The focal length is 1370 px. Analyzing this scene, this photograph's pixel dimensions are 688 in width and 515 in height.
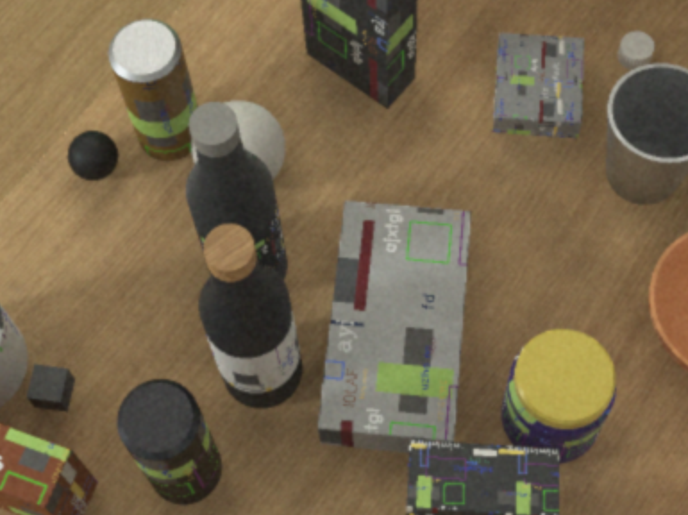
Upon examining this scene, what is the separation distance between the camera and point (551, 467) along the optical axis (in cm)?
80.8

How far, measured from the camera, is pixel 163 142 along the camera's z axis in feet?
3.46

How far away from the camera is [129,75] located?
3.178ft

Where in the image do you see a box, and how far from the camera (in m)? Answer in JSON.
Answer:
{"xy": [358, 0], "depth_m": 0.984}

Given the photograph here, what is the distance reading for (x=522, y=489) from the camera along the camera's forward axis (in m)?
0.80

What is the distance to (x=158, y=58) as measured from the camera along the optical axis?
3.187 feet

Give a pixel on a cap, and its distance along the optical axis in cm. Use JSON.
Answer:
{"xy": [635, 50], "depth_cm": 109.5}

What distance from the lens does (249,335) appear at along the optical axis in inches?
34.38
